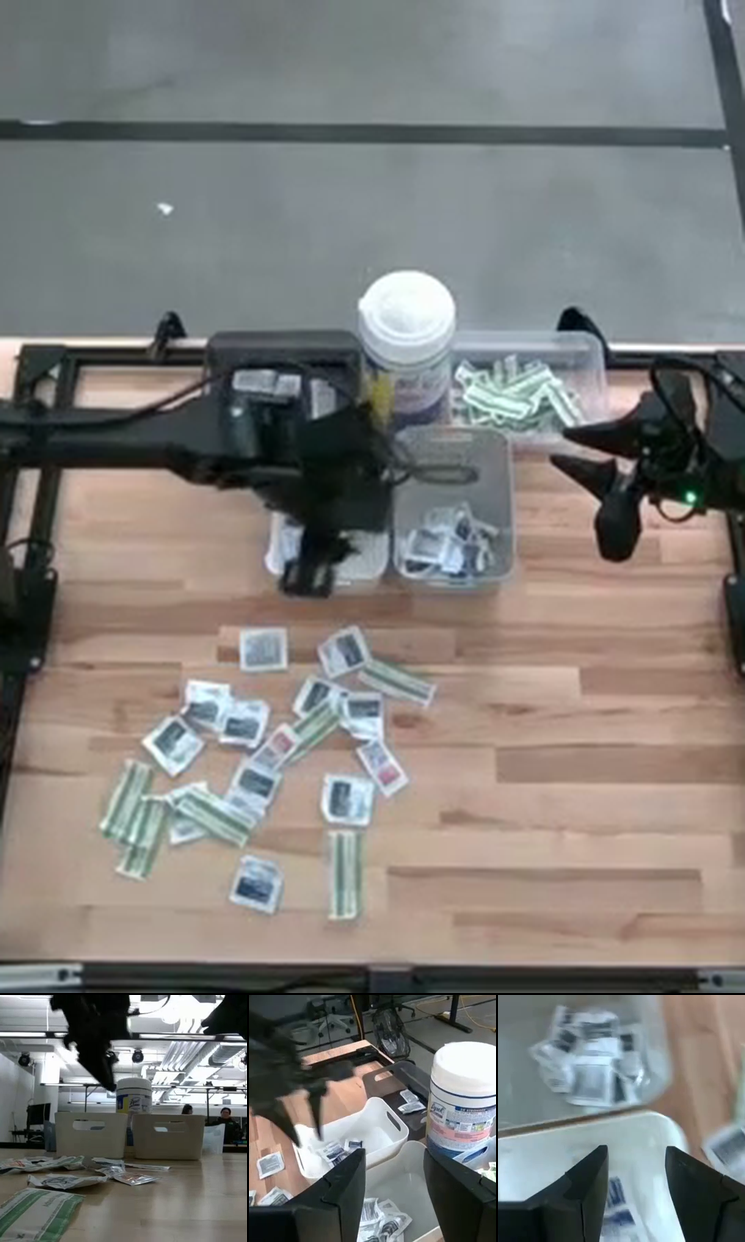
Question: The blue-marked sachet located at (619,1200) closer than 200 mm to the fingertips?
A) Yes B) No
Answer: A)

